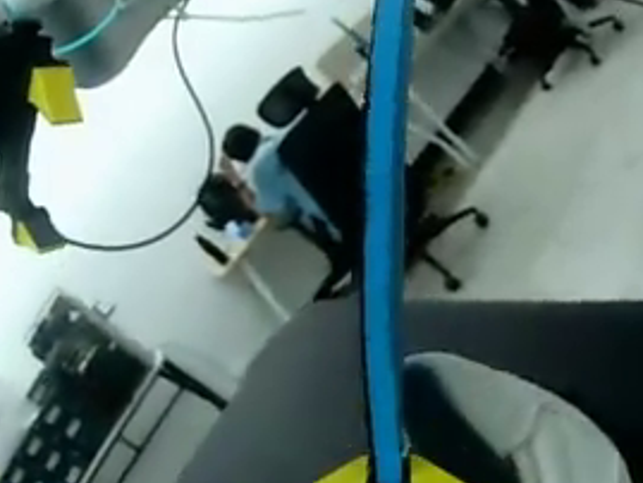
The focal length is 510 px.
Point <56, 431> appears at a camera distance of 223.8 centimeters.
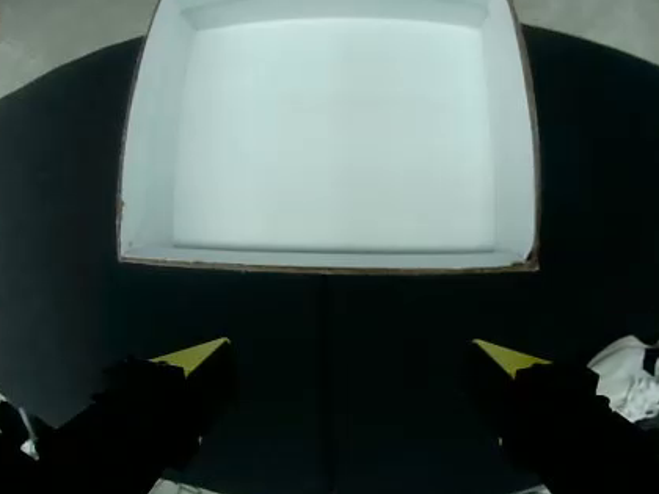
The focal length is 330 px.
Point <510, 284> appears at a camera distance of 33.9 centimeters.
